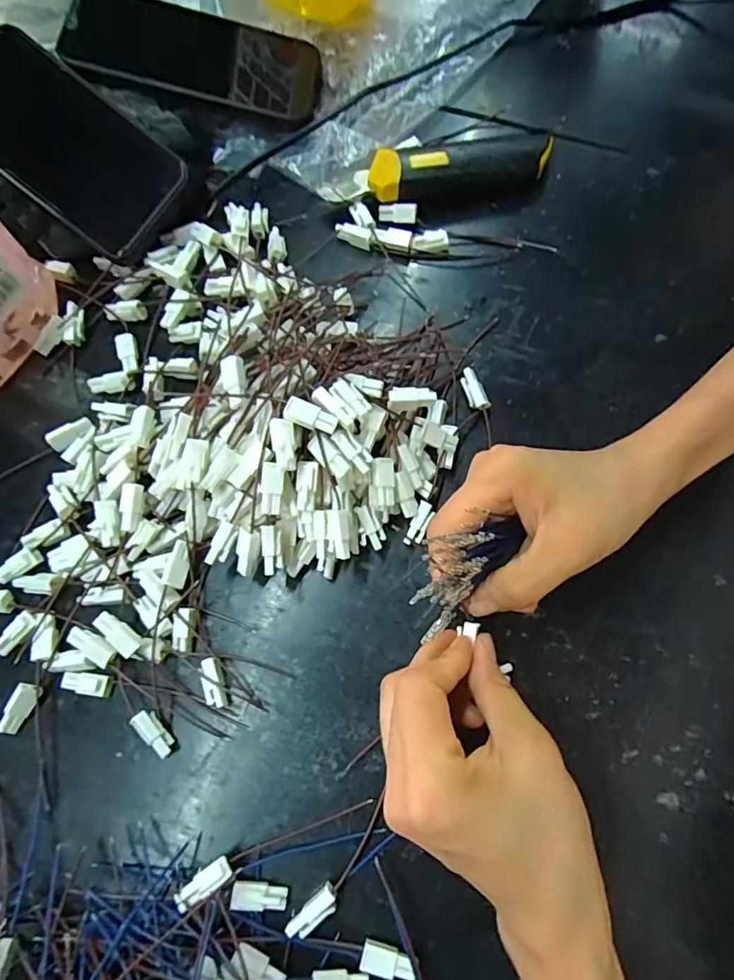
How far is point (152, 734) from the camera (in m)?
0.262
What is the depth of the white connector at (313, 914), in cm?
24.2
